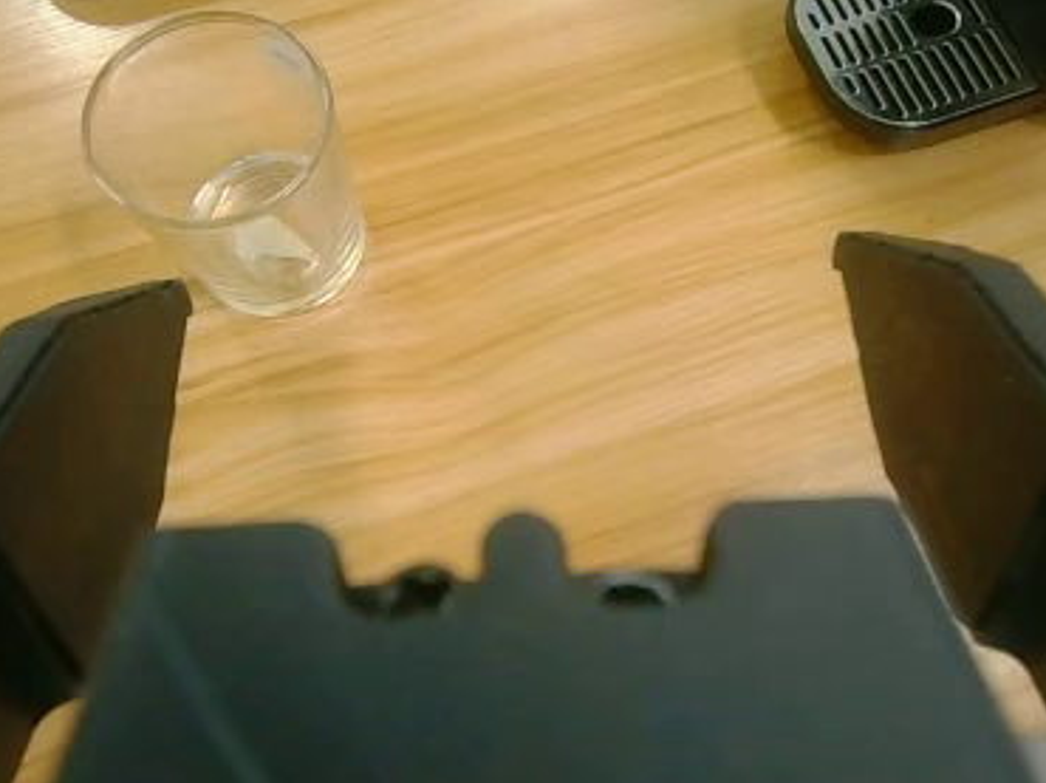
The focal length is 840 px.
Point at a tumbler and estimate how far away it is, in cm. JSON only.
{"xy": [224, 165], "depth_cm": 31.5}
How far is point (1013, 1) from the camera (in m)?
0.31
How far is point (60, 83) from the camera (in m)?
0.34
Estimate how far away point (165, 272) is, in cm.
31.5
